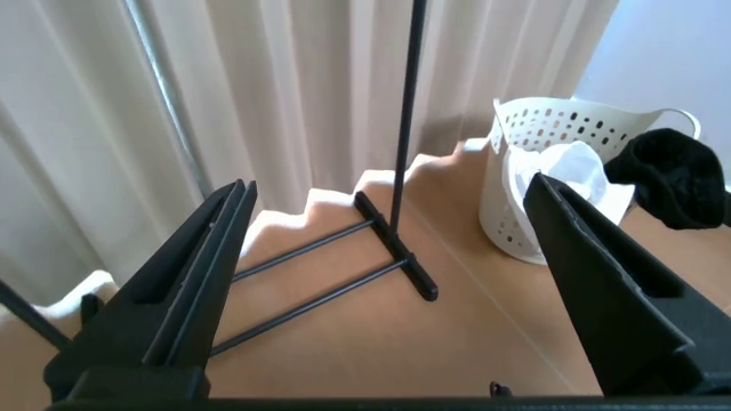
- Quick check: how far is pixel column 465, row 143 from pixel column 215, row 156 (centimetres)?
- around 91.1 cm
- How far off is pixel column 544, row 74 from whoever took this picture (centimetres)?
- around 131.2 cm
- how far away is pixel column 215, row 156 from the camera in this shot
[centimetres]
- around 82.9 cm
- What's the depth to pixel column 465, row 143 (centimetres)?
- around 138.9 cm
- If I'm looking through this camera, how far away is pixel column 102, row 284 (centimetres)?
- around 94.0 cm
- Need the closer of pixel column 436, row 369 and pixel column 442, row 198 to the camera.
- pixel column 436, row 369
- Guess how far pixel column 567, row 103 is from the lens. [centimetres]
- around 104.0 cm
